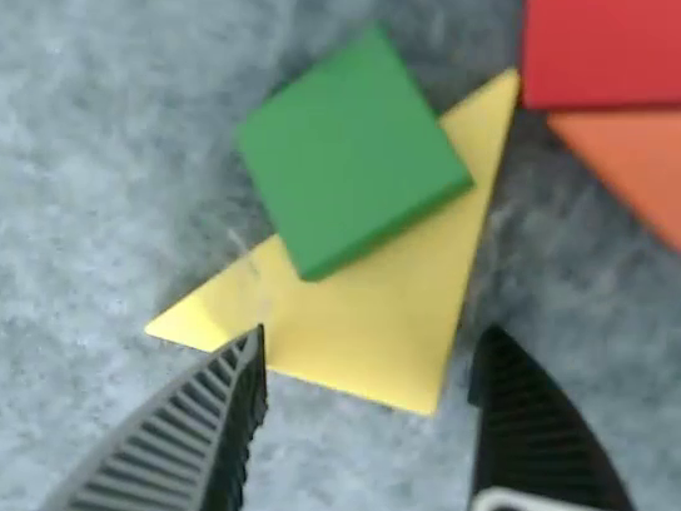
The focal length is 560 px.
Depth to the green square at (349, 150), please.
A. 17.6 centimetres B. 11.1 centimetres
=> B
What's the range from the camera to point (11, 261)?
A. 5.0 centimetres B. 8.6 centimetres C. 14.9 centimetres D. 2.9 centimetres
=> C
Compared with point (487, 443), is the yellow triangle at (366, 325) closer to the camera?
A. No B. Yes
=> A
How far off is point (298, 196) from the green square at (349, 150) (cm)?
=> 1.4 centimetres
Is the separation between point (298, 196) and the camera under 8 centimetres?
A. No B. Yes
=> A
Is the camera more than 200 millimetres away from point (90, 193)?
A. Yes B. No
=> B
